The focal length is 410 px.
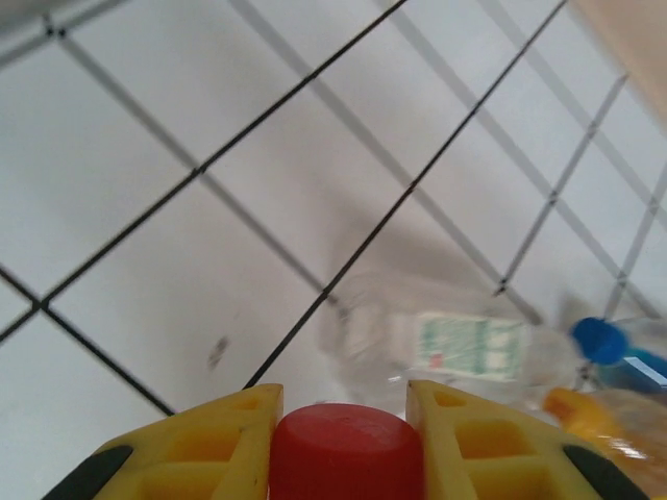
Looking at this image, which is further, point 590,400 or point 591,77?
point 591,77

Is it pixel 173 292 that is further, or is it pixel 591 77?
pixel 591 77

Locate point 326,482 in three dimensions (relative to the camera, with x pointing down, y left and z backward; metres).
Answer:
(0.038, 0.001, -0.067)

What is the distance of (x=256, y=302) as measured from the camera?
0.23 m

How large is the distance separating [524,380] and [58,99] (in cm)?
30.8

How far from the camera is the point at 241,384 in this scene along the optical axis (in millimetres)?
215

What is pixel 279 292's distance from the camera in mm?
233

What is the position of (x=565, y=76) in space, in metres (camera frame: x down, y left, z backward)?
(-0.165, -0.220, -0.384)

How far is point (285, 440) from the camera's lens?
0.07 meters

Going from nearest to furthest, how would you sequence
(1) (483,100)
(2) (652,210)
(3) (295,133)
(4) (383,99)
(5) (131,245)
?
(5) (131,245) → (3) (295,133) → (4) (383,99) → (1) (483,100) → (2) (652,210)

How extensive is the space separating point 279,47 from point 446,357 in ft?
0.70

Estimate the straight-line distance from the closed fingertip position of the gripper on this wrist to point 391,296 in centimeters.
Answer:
11.3

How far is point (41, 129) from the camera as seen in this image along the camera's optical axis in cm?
20.1

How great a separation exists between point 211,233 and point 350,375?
0.372ft

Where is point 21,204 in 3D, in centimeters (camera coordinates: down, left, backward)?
(-2.2, 14.6, -19.1)

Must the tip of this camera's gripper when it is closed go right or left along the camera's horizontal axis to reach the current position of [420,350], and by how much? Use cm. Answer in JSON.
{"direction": "right", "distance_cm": 3.8}

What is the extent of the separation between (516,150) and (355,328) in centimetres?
21.9

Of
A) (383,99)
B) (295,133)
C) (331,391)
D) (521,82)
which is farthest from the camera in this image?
(521,82)

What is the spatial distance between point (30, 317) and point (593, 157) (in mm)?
439

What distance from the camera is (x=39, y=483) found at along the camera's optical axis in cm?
17.4

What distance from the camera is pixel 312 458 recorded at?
70mm

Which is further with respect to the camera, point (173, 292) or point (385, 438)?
point (173, 292)

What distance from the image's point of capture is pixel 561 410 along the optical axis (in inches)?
9.98

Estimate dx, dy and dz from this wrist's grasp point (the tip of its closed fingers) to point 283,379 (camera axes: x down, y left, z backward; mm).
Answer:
(35, 27, -131)

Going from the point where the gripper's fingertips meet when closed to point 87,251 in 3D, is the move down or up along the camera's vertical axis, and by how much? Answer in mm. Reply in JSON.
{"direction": "up", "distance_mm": 35}

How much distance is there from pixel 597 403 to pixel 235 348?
223 mm

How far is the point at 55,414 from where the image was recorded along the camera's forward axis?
181mm
